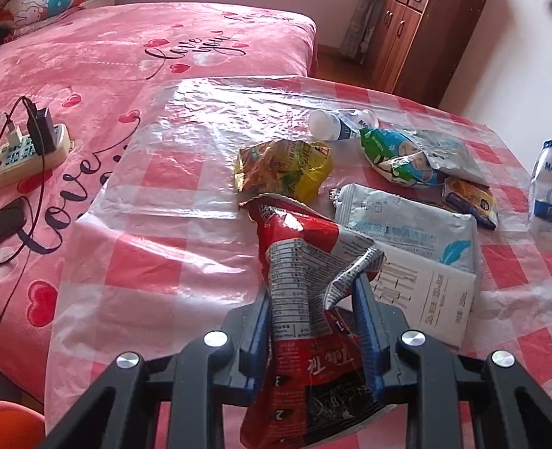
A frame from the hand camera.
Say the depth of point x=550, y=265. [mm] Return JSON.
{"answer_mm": 254}

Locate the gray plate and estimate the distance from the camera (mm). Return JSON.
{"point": null, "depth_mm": null}

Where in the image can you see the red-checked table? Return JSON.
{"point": [163, 259]}

